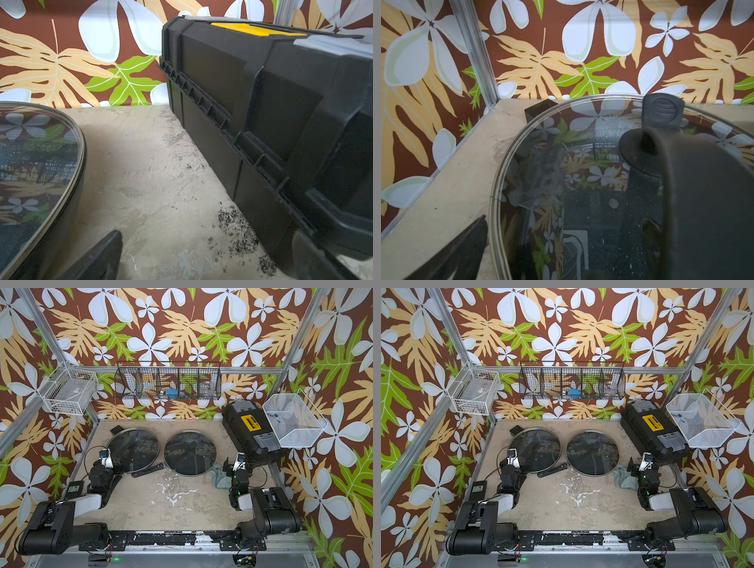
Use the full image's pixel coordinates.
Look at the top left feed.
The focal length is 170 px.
distance from fingertips to the toolbox at (279, 108) = 9.5 centimeters
